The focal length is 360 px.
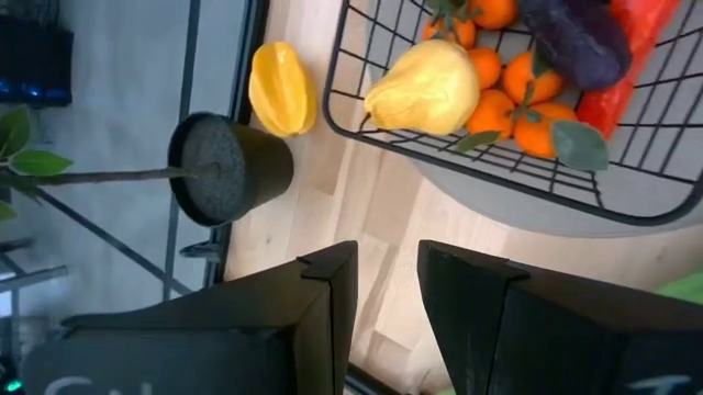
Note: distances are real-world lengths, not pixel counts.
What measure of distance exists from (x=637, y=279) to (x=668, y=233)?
0.043 meters

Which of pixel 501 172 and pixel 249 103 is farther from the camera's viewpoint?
pixel 249 103

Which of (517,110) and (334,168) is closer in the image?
(517,110)

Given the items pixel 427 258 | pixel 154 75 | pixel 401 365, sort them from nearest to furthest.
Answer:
pixel 427 258 → pixel 401 365 → pixel 154 75

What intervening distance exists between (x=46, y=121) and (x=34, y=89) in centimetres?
37.3

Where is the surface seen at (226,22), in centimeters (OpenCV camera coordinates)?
(-53.7, -73.9, 147.6)

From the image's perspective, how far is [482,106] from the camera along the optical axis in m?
0.309

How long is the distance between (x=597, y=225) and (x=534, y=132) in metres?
0.095

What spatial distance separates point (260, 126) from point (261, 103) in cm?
8.4

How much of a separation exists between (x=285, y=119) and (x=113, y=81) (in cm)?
208.4

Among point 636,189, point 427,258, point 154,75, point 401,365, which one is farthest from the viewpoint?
point 154,75

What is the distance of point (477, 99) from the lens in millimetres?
288

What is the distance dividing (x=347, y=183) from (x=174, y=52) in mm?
1689

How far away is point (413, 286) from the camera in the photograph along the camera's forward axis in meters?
0.396

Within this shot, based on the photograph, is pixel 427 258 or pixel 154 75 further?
pixel 154 75

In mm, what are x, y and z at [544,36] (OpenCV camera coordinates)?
(143, -123, 266)

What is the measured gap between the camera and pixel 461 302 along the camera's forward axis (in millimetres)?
76

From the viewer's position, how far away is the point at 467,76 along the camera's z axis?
10.76 inches

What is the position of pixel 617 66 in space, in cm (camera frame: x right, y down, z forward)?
(18.3, -9.2, 24.4)

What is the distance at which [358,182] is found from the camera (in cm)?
41.4

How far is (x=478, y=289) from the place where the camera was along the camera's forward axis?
69 mm

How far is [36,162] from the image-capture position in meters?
0.266

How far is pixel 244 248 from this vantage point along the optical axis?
527mm
